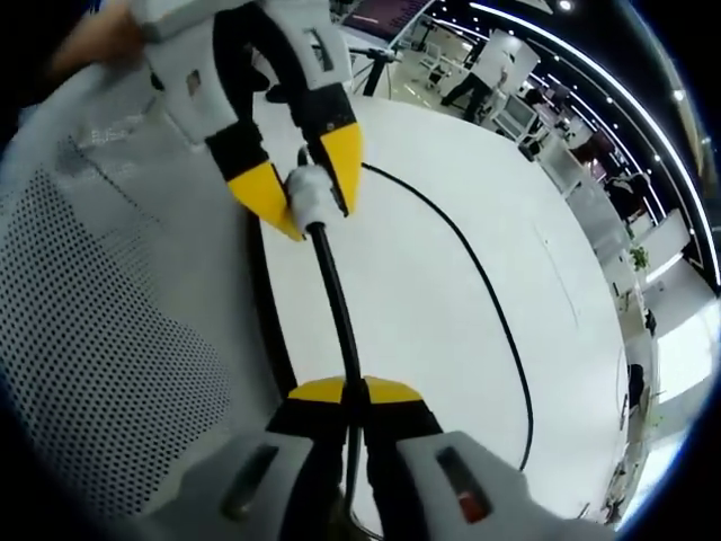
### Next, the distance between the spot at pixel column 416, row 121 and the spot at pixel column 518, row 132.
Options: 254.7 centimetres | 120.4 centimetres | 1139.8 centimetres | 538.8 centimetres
254.7 centimetres

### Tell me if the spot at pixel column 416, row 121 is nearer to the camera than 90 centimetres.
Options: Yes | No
Yes

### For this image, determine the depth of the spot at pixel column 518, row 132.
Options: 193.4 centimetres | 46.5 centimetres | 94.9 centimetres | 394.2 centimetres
193.4 centimetres

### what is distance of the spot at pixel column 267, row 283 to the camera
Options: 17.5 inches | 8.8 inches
8.8 inches

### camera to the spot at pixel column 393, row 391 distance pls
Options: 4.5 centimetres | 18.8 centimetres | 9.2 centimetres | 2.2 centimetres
9.2 centimetres

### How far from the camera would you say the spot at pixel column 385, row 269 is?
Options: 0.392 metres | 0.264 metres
0.264 metres

